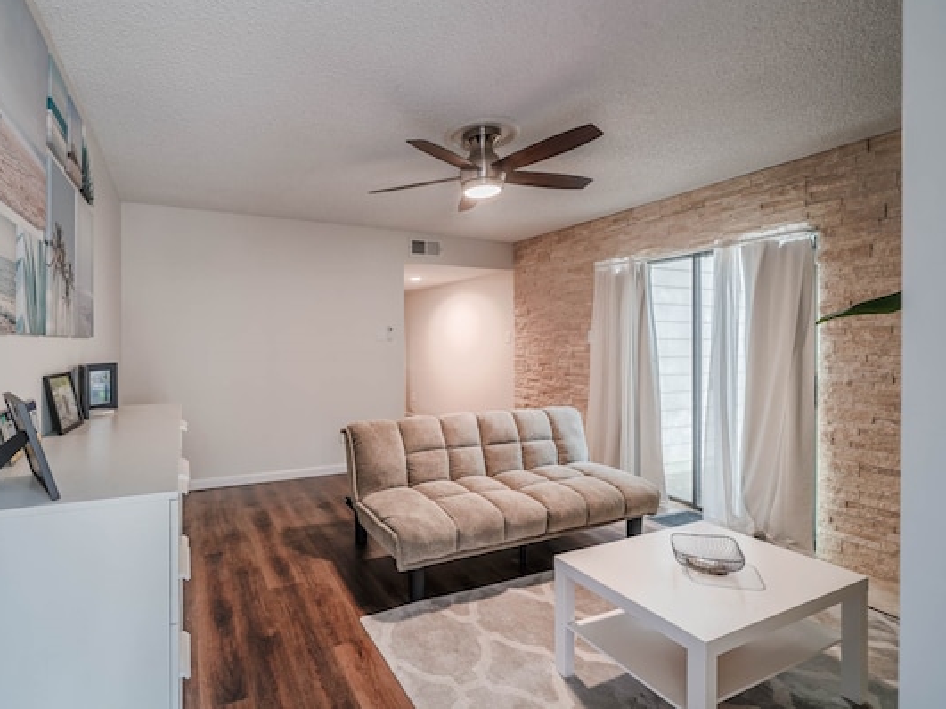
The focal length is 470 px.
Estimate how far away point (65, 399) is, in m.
2.021
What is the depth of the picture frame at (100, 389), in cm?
267.2
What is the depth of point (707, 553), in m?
2.004
